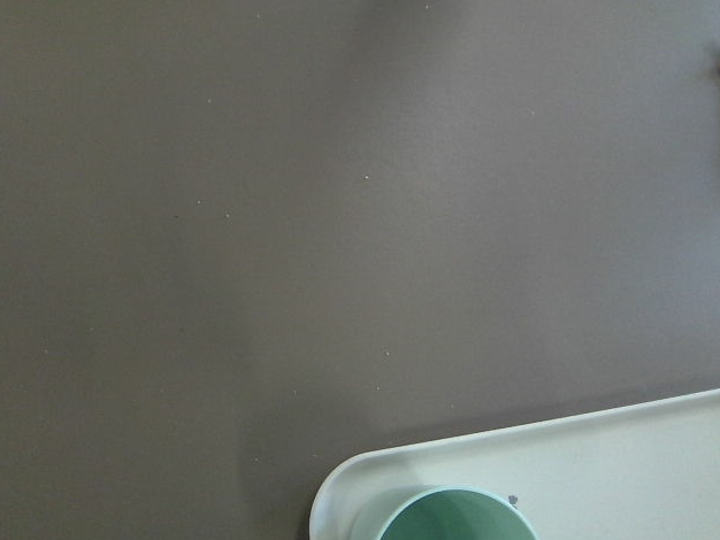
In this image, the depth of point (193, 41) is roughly 33.1 centimetres.
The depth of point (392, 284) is 31.6 centimetres.
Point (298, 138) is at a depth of 32.8 centimetres.
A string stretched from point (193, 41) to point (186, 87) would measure 3.3 centimetres.
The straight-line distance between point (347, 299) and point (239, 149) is 11.0 centimetres.
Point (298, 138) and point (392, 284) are 10.6 centimetres apart.
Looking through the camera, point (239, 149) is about 31.9 centimetres away.
